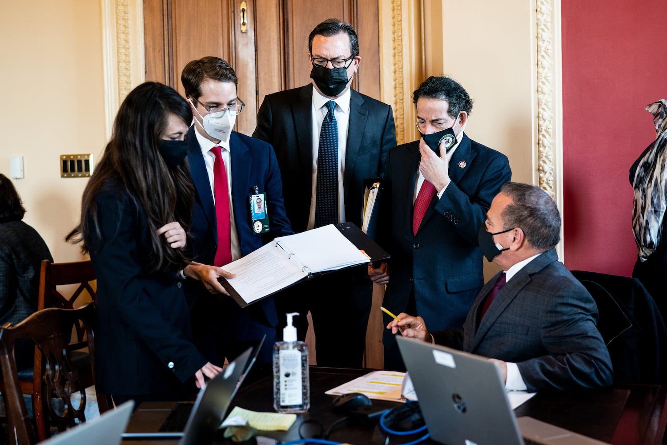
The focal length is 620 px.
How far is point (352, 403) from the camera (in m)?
1.308
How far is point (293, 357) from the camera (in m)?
1.309
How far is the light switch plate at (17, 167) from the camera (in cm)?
372.1
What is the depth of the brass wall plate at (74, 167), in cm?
368.0
